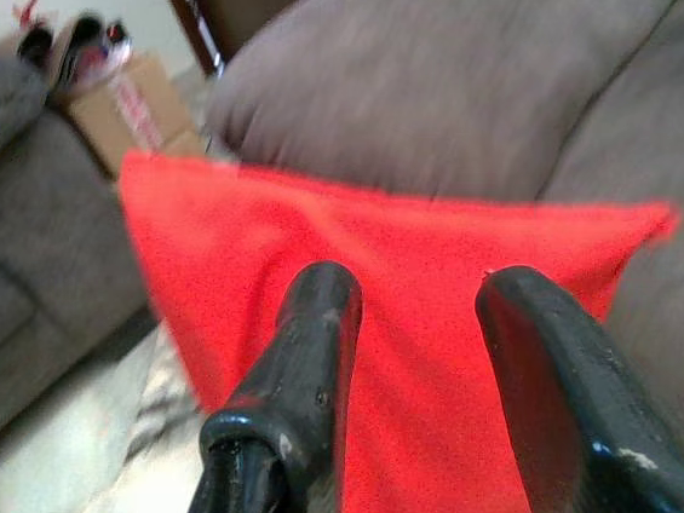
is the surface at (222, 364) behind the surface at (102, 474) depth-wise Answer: no
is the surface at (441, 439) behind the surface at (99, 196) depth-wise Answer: no
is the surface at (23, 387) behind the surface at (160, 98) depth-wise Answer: no
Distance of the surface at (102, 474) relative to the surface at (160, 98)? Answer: The distance is about 73.9cm.
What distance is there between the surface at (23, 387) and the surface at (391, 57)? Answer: I'd say 85.3cm.
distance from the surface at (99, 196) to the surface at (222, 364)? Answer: 62.4cm or so.
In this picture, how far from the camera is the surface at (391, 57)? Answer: The camera is 32.9cm from the surface at (391, 57).
